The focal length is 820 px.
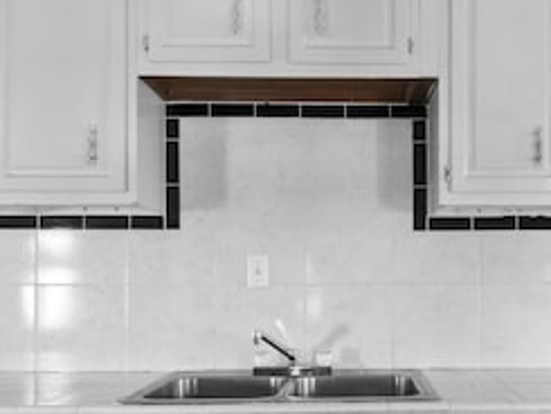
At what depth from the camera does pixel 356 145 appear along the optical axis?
112 inches

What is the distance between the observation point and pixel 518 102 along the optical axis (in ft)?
7.95

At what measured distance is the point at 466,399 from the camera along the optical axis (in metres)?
2.11

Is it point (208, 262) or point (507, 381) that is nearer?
point (507, 381)

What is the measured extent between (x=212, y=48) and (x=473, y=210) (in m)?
0.95

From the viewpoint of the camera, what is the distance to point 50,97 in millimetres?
2559

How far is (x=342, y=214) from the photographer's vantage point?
9.24 ft

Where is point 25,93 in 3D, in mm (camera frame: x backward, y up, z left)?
(-2566, 325, 724)

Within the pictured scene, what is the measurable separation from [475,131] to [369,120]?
495 mm

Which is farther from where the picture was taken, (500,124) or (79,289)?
(79,289)

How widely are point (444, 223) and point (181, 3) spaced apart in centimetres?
110

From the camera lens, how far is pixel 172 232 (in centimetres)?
287

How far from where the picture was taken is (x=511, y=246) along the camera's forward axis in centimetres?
275

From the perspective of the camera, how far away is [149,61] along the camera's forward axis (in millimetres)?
2527

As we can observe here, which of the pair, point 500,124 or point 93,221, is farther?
point 93,221

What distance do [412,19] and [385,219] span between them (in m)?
0.69

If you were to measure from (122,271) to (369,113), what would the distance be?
100cm

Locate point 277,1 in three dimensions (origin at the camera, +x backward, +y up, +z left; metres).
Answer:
(-2.50, 0.60, -0.02)

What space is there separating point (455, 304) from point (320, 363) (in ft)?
1.66

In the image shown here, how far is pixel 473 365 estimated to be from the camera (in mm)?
2714

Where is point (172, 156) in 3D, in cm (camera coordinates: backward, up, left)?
(-288, 17, 34)
